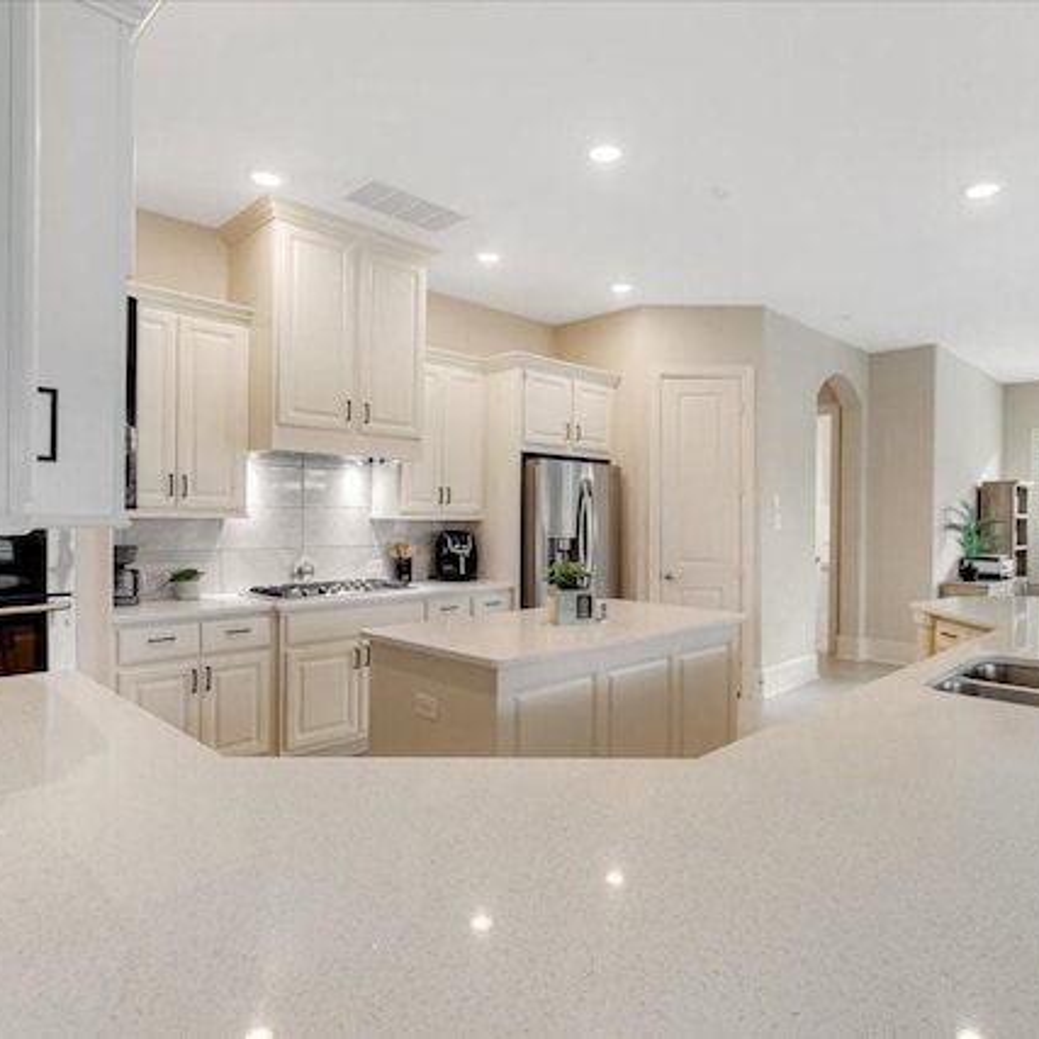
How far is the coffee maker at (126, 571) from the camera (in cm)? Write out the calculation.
Endpoints: (127, 544), (126, 605)
True span ≈ 28.5 cm
Span in the image = sqrt((127 - 126)^2 + (605 - 544)^2) = 61 px
Focal length ≈ 740 px
Distance from the camera = focal length * true span / span in the image = 740 * 28.5 / 61 = 345.7 cm
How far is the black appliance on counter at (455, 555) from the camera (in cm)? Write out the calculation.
Endpoints: (455, 528), (455, 581)
True span ≈ 34.5 cm
Span in the image = 581 - 528 = 53 px
Distance from the camera = focal length * true span / span in the image = 740 * 34.5 / 53 = 481.7 cm
